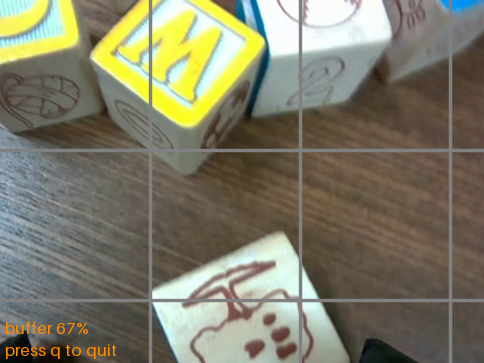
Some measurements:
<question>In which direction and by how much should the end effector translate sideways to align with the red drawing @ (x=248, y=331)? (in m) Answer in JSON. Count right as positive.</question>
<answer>{"right_m": 0.010}</answer>
